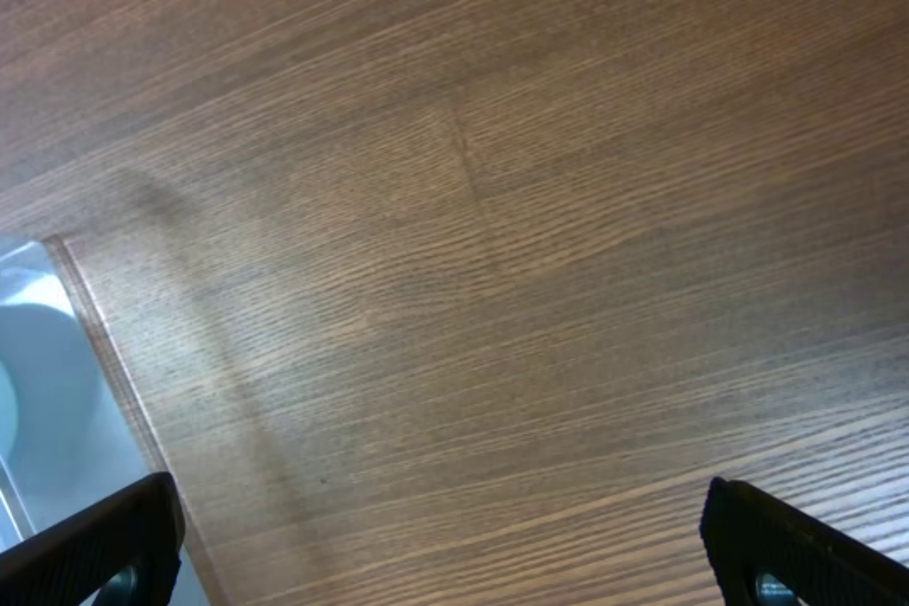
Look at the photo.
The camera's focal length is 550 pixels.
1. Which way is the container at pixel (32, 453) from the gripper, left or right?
left
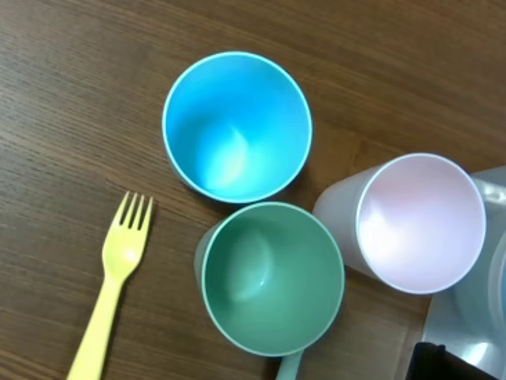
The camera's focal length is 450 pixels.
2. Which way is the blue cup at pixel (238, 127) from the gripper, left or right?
right
